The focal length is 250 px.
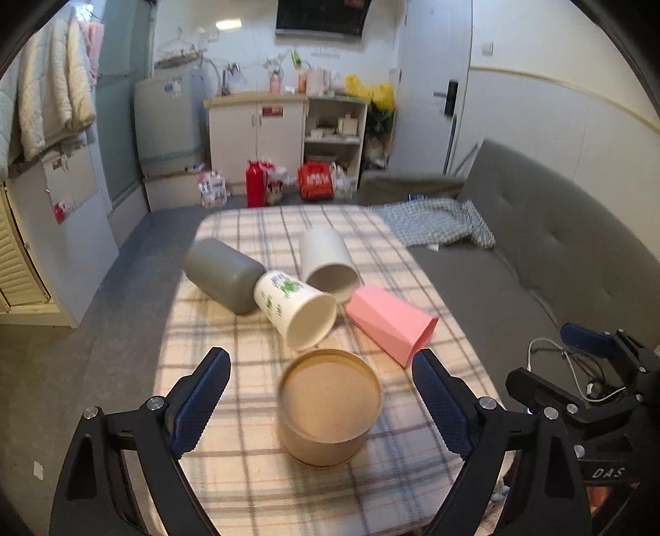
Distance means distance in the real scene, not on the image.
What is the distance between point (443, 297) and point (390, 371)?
1.613 ft

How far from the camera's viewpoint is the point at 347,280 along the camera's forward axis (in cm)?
32.2

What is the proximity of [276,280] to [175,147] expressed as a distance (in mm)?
1784

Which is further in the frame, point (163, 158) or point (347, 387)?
point (163, 158)

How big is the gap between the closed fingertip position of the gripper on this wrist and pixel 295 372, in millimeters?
59

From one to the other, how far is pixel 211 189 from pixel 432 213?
1.485 m

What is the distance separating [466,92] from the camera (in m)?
0.963

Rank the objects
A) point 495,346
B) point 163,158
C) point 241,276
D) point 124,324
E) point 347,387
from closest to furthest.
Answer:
point 347,387
point 241,276
point 495,346
point 124,324
point 163,158

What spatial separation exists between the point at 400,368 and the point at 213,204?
181.4 cm

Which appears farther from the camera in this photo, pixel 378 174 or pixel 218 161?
pixel 218 161

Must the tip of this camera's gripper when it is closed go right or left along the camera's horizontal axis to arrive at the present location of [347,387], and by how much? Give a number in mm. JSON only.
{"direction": "right", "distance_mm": 20}

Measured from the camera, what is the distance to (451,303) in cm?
65.7

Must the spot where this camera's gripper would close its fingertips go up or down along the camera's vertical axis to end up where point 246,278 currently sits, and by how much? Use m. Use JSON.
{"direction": "up", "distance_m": 0.039}

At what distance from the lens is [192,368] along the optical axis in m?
0.247

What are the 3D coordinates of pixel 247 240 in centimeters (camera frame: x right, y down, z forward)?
(-13.2, -7.4, 44.4)

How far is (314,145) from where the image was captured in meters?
1.890

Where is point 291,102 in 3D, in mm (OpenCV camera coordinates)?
(-204, -1280, 1478)

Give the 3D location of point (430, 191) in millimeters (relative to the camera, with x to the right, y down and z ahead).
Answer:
(540, -442, 1108)

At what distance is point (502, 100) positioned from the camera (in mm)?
746

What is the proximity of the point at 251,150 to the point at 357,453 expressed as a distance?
1935 millimetres

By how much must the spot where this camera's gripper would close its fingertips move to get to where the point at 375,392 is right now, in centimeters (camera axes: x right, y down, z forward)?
(3.9, 4.4, 3.5)

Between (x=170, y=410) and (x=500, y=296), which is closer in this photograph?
(x=170, y=410)

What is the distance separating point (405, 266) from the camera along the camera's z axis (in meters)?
0.418

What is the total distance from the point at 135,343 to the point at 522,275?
153.8 centimetres

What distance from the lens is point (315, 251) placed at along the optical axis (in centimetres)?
32.4

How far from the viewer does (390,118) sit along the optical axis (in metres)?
1.777

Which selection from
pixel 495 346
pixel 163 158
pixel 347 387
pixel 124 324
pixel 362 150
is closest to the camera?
pixel 347 387
